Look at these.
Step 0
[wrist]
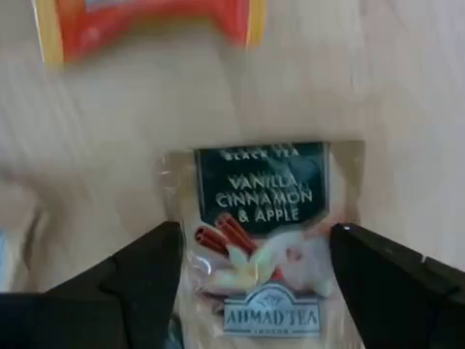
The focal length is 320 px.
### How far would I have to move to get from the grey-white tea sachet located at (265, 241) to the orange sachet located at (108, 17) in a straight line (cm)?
7.6 cm

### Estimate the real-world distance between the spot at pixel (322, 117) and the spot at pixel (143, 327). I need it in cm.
7.2 cm

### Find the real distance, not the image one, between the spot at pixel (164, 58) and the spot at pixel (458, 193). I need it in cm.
10.3 cm

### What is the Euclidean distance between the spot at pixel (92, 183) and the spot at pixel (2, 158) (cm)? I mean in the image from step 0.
2.4 cm

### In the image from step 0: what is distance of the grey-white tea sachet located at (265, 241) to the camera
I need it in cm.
9.8 cm

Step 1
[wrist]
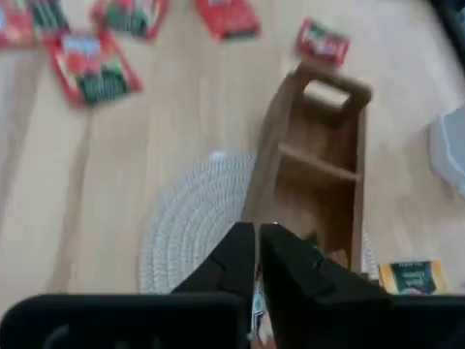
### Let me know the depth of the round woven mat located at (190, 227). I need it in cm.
24.4 cm

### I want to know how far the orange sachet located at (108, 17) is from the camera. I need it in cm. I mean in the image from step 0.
7.6 cm

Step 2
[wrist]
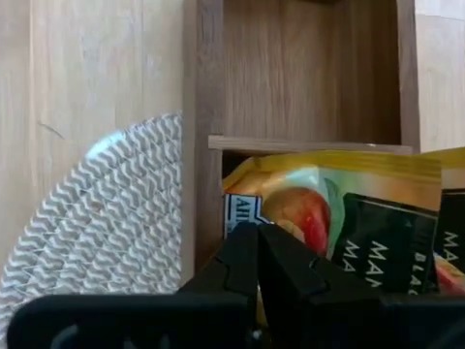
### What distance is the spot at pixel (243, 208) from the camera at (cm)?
10.4 cm

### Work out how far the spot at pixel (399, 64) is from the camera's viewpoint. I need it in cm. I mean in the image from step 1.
43.0 cm

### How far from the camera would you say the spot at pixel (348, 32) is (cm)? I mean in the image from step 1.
42.9 cm

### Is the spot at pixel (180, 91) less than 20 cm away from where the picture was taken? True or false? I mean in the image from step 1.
false

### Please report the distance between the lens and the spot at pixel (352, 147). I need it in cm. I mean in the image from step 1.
27.1 cm

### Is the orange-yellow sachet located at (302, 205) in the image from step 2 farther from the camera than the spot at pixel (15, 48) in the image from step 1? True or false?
false

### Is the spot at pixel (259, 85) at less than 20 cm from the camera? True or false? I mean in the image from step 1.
false

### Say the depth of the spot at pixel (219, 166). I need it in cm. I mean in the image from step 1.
28.0 cm

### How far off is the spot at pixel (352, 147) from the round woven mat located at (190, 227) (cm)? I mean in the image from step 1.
15.2 cm

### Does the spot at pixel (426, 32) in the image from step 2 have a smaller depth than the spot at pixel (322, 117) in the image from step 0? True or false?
false

